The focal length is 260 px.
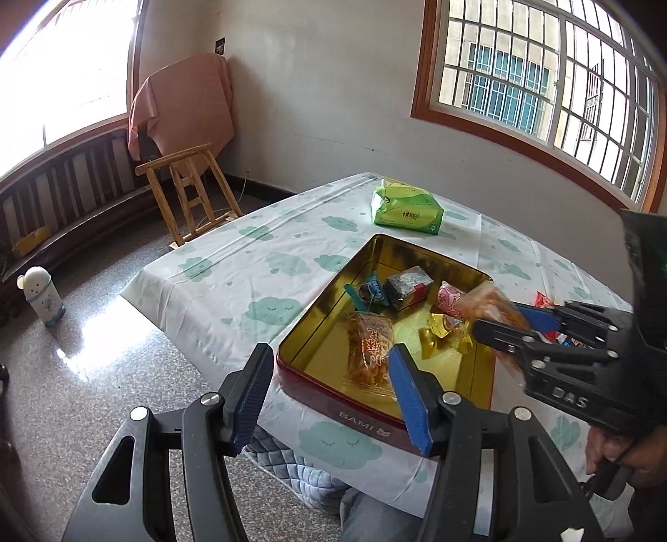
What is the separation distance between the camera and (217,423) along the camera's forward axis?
68 mm

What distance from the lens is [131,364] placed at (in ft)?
2.61

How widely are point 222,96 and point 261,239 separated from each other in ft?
6.67

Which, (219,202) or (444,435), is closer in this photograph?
(444,435)

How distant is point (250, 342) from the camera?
25.0 cm

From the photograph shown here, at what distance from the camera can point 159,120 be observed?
1.26m

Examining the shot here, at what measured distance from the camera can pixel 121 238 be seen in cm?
147.4

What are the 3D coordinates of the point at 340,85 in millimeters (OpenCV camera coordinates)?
(50, -1201, 1220)

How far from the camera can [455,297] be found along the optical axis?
0.936 ft

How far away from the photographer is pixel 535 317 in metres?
0.15

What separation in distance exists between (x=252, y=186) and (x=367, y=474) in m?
2.23

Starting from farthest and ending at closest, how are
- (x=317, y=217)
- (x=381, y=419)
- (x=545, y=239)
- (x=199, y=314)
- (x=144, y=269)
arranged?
(x=545, y=239) → (x=317, y=217) → (x=144, y=269) → (x=199, y=314) → (x=381, y=419)

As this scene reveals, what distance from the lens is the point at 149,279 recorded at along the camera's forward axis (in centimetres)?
31.0

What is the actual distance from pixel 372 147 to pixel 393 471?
1524 mm

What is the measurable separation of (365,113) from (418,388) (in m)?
1.56

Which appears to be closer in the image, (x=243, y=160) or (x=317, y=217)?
(x=317, y=217)

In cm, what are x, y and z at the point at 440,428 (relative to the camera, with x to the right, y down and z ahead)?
(3.4, 4.5, 6.6)

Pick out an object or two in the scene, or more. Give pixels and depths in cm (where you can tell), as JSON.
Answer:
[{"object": "tin", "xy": [367, 254], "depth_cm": 33.5}, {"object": "small white bin", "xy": [42, 296]}, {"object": "green tissue pack", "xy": [407, 209], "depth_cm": 45.5}, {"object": "wooden stool", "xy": [188, 188]}, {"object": "like packet", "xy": [369, 348], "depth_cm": 22.7}]
